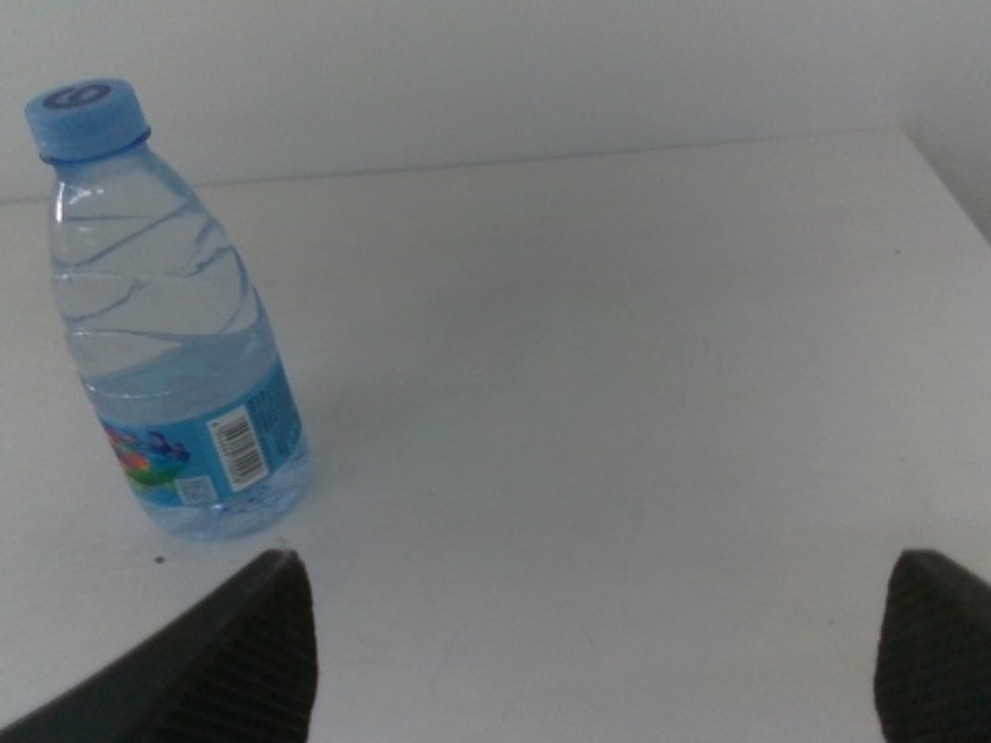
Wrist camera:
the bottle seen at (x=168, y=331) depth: 12.0in
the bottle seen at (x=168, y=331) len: 6.4in
